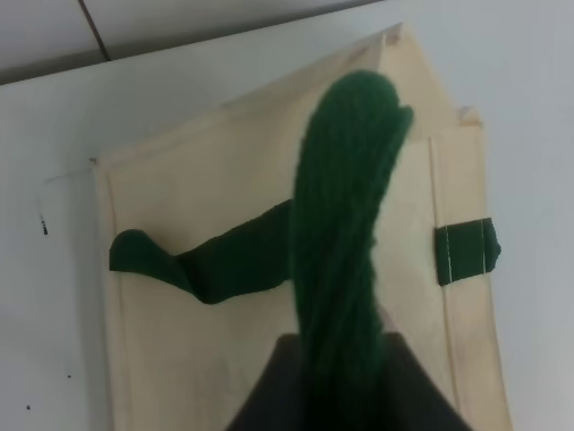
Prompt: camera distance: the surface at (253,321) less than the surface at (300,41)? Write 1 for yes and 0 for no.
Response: 1

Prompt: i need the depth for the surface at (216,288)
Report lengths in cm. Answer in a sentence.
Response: As far as I can tell, the surface at (216,288) is 42.0 centimetres from the camera.

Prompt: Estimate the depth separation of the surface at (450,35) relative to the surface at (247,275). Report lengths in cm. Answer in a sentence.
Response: From the viewpoint, the surface at (450,35) is farther than the surface at (247,275) by approximately 8.6 centimetres.

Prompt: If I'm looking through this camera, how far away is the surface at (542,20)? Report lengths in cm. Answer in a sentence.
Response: The distance between the lens and the surface at (542,20) is 50.4 centimetres.

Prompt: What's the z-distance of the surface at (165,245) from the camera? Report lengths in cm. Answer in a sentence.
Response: The surface at (165,245) appears at a camera distance of 44.2 centimetres.

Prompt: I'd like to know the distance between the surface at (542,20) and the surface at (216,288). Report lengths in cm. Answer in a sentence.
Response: The vector from the surface at (542,20) to the surface at (216,288) has a length of 31.0 centimetres.

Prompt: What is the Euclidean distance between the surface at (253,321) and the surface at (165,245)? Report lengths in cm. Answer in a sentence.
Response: distance from the surface at (253,321) to the surface at (165,245) is roughly 7.7 centimetres

